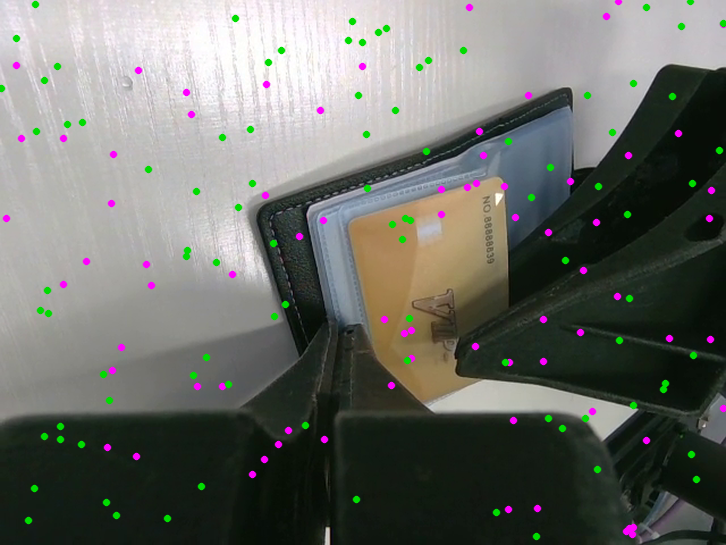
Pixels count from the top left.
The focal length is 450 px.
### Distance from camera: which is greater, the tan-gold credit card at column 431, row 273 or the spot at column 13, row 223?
the tan-gold credit card at column 431, row 273

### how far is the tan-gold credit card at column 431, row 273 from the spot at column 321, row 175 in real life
1.9 inches

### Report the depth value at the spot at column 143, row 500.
1.2 inches

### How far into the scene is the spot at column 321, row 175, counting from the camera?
5.4 inches

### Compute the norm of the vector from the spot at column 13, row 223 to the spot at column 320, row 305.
3.2 inches

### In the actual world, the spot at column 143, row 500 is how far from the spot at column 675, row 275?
5.9 inches

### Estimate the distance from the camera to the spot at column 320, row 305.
5.6 inches

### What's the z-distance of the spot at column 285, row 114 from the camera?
5.0 inches

